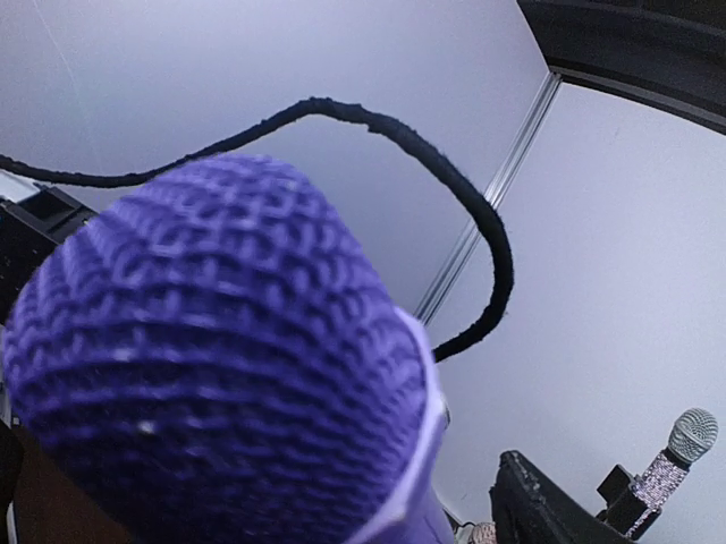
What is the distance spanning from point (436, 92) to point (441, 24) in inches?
4.62

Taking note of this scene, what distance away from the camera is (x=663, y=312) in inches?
21.12

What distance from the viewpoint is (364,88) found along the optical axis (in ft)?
1.66

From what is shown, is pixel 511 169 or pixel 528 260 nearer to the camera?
pixel 528 260

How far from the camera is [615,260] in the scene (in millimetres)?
615

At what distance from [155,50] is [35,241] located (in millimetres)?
307

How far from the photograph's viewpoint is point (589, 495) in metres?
0.53

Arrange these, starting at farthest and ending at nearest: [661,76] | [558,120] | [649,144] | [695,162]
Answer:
[661,76], [558,120], [649,144], [695,162]

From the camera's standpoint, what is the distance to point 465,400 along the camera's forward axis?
741mm

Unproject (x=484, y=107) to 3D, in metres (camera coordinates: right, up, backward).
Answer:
(0.223, 0.312, -0.674)

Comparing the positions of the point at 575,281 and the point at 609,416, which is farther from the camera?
the point at 575,281

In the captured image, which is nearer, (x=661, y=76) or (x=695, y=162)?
(x=695, y=162)

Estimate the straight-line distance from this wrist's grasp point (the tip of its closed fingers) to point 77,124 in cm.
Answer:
43.0

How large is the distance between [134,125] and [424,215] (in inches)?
20.27

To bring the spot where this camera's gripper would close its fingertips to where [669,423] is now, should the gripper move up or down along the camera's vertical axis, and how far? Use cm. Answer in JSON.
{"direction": "down", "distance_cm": 20.8}

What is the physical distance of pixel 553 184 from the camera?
729 mm

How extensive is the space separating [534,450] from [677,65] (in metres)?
2.54

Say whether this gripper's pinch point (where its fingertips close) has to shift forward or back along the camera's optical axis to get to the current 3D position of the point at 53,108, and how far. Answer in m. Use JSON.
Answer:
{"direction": "forward", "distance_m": 0.189}

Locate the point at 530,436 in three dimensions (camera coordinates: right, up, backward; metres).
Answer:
(0.305, -0.317, -0.637)

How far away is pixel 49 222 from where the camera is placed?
137 millimetres

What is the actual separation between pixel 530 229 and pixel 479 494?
1.809 feet

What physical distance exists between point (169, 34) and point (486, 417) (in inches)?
31.60

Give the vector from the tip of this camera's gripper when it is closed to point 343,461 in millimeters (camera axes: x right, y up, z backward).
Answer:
(-6, 25, 38)

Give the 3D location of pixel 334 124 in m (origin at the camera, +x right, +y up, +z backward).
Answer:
(-0.048, 0.199, -0.502)

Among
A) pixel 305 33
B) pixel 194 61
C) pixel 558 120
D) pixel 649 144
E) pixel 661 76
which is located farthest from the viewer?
pixel 661 76

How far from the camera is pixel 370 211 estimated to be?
2.041 feet

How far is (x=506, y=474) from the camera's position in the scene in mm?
85
